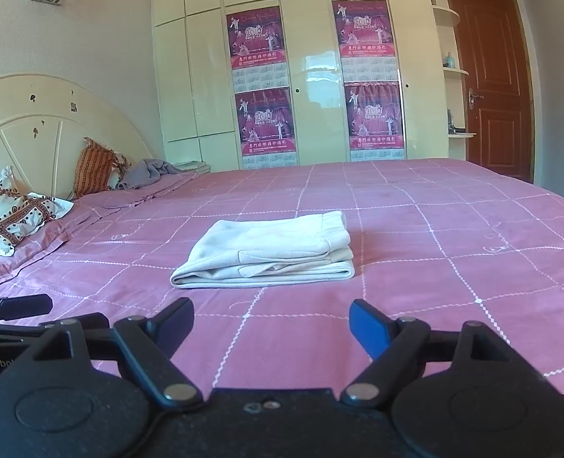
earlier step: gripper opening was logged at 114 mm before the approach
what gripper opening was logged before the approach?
the gripper opening was logged at 114 mm.
What's the z-distance of the headboard seen at (31, 115) from the camera? [centimeters]
98.8 cm.
From the camera's point of view, is pixel (380, 92) or the grey garment seen at (152, 171) farther away?
Pixel (380, 92).
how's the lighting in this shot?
bright, looks like daylight
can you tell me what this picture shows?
a gripper faces a folded white piece of fabric on a pink bedspread, with cream cabinets covered in posters and a brown door in the background.
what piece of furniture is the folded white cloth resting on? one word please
bed
Looking at this photo, what's the depth of pixel (173, 161)? [centimeters]
235.3 cm.
